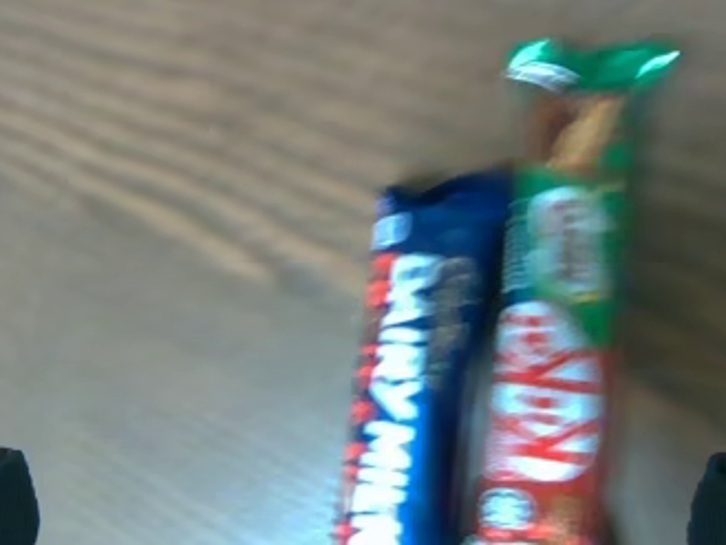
1. Looking at this photo, what's the depth of pixel <223, 237> (millimeters)? Reply in plain English.
Somewhere near 224mm.
2. How much distance lies between the blue-wrapped chocolate bar near <409, 389> and pixel <420, 67>, point to point (millimeters)? Reply in plain English.
Best guess: 97mm.
3. How far from the camera would you say pixel <420, 67> is (millimeters)? Reply in plain English.
Looks like 212mm.
4. Can you tell me whether pixel <413, 468> or pixel <281, 307> is closer to the camera? Reply in plain English.
Pixel <413, 468>.
5. Can you tell how far the blue-wrapped chocolate bar near <409, 389> is from the camera (millimeters)? Reply in plain English.
Roughly 176mm.
